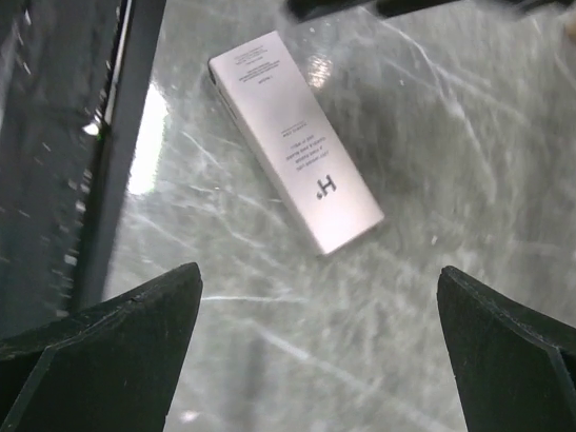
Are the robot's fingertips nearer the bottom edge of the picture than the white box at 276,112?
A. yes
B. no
A

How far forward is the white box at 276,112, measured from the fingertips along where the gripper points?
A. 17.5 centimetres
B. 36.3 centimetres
A

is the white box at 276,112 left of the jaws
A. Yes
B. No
A

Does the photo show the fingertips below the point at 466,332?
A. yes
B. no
B

